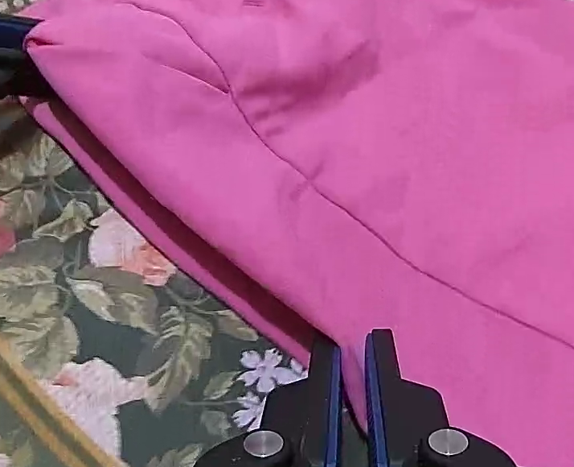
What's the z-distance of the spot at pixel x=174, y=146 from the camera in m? 0.154
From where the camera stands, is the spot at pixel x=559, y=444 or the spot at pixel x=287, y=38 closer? spot at pixel x=559, y=444
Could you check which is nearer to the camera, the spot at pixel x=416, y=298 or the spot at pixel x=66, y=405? spot at pixel x=66, y=405
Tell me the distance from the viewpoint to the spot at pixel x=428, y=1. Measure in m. 0.229
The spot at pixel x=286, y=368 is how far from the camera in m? 0.129
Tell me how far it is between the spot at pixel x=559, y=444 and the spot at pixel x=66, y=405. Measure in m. 0.128
